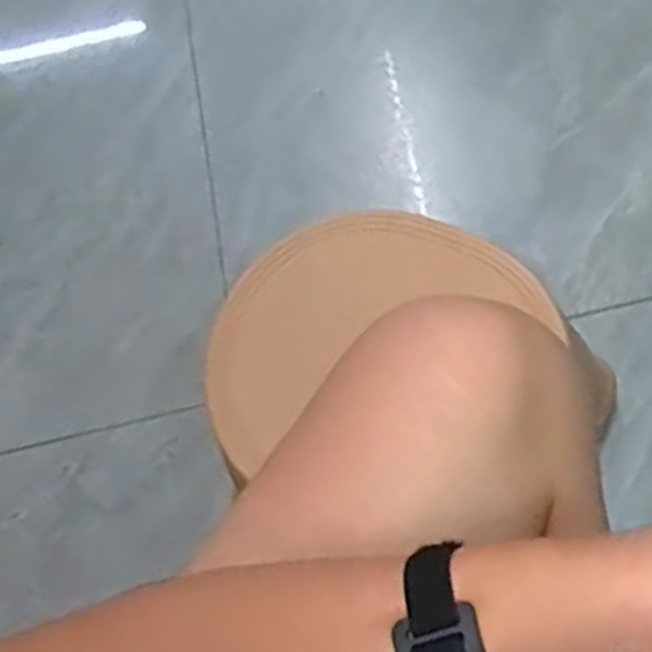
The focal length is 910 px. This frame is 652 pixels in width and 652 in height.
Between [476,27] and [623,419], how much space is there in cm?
44.6

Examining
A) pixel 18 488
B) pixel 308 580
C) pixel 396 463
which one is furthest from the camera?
pixel 18 488

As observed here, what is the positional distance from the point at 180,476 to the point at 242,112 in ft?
1.235

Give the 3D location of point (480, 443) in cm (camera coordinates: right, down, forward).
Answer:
(7.4, 5.6, 42.3)

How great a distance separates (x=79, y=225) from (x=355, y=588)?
0.673 m

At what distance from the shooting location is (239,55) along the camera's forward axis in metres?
0.980

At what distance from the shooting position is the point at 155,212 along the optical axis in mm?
950

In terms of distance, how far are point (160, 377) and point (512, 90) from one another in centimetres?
45.7

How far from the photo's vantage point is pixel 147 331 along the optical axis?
2.975ft

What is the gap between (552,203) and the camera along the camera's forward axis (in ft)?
2.897

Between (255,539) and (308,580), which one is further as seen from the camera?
(255,539)

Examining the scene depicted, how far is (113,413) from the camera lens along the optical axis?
89.6cm

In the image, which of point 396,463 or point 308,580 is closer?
point 308,580

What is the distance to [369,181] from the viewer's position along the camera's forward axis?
0.912 metres

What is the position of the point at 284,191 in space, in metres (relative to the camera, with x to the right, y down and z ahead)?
(-0.036, -0.133, 0.918)

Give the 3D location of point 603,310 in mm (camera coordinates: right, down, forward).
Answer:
(267, -15, 838)

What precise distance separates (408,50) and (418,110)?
0.075 m

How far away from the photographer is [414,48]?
954 mm

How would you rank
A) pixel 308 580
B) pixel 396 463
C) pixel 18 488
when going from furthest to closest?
pixel 18 488 > pixel 396 463 > pixel 308 580

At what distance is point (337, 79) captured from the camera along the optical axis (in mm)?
964

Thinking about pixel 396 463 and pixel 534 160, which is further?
pixel 534 160

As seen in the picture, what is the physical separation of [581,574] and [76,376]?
2.175 feet

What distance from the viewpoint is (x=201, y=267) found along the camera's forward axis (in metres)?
0.902
